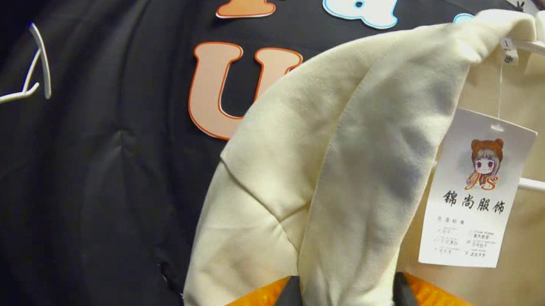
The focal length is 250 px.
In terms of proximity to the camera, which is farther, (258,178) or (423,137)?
(258,178)

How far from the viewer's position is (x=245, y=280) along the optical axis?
142mm

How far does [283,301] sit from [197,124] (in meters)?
0.673

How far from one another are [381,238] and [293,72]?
0.129 metres

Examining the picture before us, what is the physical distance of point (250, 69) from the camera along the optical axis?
0.654 meters

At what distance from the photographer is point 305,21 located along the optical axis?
2.056ft

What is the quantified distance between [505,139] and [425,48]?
0.233 feet

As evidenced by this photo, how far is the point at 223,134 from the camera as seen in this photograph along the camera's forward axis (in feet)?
2.280

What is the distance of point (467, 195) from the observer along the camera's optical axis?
0.312 ft

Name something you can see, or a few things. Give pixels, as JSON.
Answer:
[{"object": "empty white hanger", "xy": [33, 74]}]

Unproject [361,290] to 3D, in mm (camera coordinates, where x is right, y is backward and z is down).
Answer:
(39, -95, 77)

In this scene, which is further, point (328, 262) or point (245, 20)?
point (245, 20)

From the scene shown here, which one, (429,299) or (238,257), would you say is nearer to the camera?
(429,299)

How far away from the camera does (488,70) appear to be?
8.9 cm

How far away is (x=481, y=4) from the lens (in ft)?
1.702

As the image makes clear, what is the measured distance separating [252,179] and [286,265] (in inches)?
2.56

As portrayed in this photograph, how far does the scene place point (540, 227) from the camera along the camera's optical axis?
0.251 feet

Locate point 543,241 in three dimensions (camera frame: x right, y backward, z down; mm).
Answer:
(173, -73, 67)
